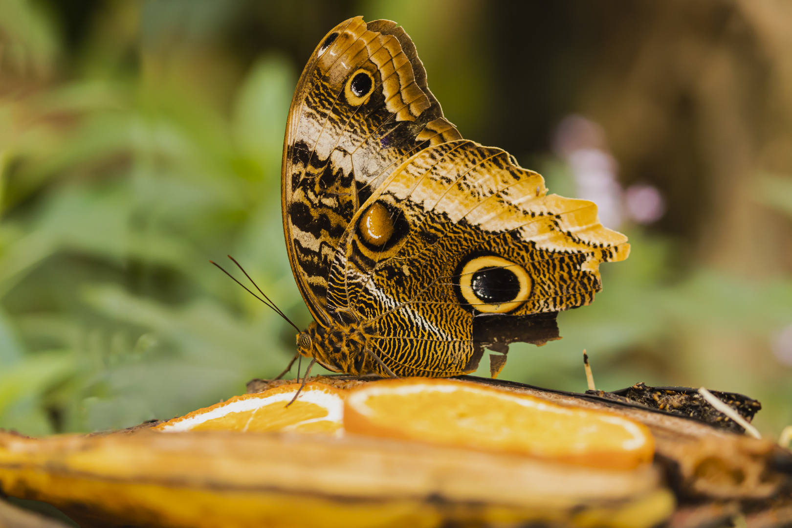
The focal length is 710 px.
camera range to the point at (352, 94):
23.2 cm.
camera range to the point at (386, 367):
22.7 cm.
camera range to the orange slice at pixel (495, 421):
15.7 cm.
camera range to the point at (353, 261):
23.3 cm.
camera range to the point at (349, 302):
23.3 cm.
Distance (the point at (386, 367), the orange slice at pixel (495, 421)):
7.4 cm.
